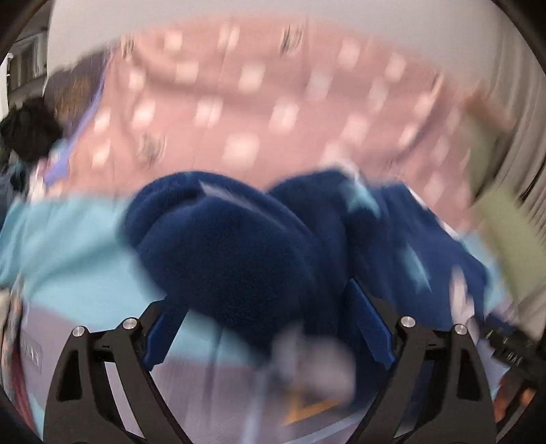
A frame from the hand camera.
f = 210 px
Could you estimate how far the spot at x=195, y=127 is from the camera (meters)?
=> 0.395 m
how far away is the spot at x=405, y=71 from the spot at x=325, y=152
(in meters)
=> 0.549 m
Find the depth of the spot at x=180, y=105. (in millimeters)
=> 417 mm
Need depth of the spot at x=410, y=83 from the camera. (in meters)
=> 0.501 m
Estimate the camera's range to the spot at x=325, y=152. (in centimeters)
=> 41.7 cm
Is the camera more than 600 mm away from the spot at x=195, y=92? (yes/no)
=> No
